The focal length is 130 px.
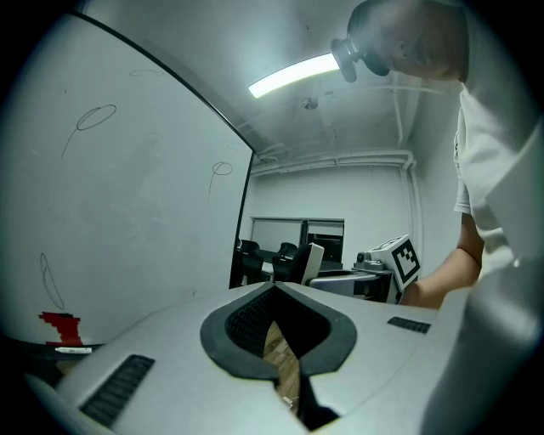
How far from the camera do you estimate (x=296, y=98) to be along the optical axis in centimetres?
173.7

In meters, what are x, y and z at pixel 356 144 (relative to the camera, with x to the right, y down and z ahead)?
(1.806, -1.559, 2.250)

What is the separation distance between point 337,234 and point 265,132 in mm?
2656

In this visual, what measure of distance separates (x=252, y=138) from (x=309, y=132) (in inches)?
52.64

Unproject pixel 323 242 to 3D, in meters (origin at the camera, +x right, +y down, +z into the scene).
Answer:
(1.013, 0.504, 2.422)

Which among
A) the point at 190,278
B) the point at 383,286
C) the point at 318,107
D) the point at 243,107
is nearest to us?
the point at 383,286

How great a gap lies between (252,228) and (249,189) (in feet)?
3.293

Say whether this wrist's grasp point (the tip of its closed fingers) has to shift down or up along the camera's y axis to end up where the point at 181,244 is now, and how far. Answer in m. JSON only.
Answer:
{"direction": "down", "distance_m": 0.036}

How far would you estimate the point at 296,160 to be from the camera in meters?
2.520

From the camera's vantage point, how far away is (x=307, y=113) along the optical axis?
1961 millimetres

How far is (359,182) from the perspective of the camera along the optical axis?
215.6cm

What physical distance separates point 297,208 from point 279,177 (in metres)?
0.973

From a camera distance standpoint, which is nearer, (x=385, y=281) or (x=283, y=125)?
(x=385, y=281)

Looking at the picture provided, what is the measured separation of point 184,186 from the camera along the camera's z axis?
1.224 feet

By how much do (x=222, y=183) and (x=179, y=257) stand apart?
33.4cm

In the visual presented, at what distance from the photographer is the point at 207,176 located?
0.450 meters

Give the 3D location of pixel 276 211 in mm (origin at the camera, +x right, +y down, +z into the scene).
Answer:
(100, -123, 2969)

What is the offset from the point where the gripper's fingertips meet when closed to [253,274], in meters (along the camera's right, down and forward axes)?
(-0.293, 0.830, 1.744)

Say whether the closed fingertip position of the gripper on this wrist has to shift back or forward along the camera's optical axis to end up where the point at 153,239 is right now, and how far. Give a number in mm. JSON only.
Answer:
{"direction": "forward", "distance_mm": 179}

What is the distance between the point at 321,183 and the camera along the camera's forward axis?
8.350 ft

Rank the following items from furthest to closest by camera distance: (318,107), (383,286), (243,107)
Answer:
(243,107), (318,107), (383,286)

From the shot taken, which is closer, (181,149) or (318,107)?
(181,149)

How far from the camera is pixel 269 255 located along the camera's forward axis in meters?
2.696

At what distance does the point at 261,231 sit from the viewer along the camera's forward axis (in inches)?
125.15

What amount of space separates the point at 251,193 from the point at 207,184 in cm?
290.4

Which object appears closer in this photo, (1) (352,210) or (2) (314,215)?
(1) (352,210)

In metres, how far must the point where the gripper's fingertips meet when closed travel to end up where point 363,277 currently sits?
0.128
